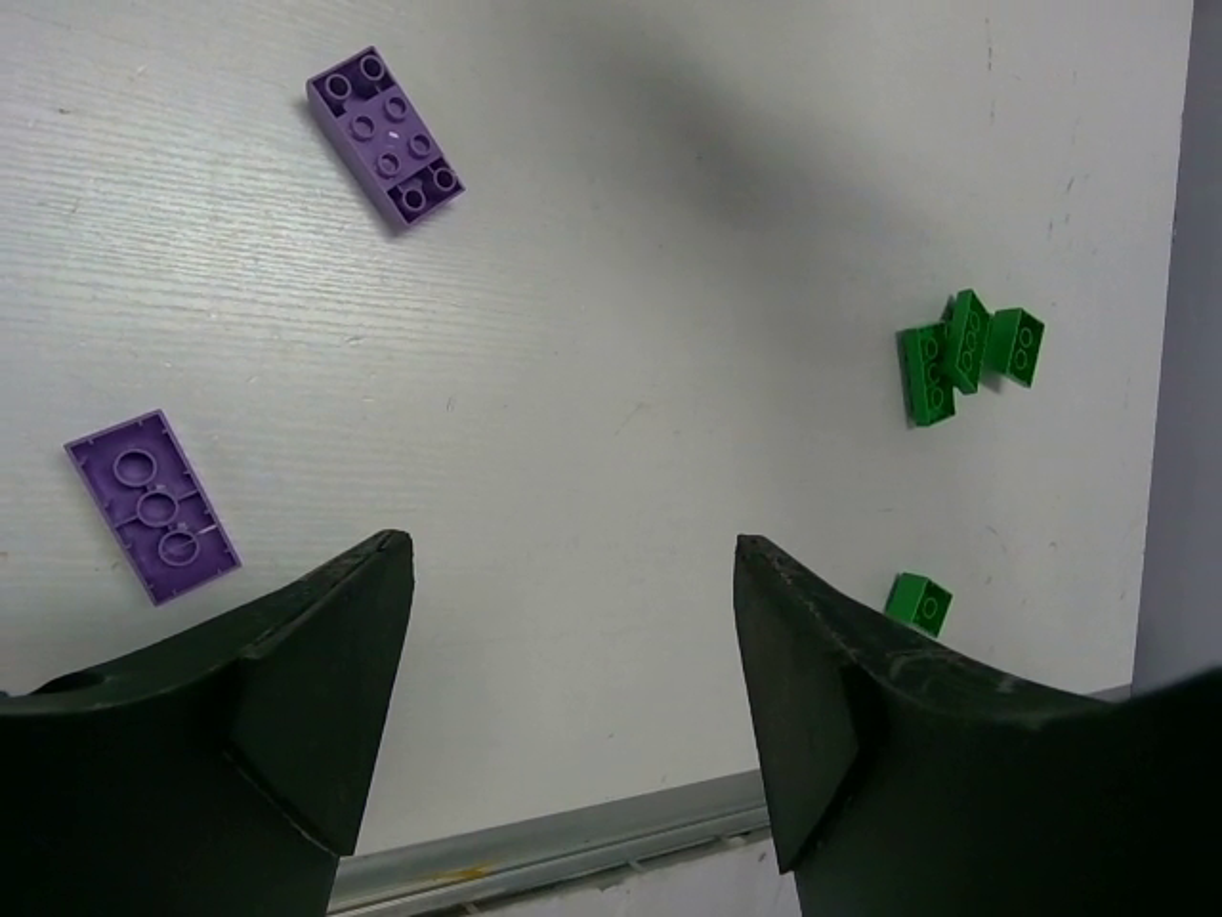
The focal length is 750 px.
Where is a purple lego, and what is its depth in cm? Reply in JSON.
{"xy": [134, 467], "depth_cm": 26.2}
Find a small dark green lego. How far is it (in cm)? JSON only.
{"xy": [919, 602], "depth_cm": 47.9}
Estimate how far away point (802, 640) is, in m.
0.098
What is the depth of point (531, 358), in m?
0.355
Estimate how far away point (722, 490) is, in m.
0.417
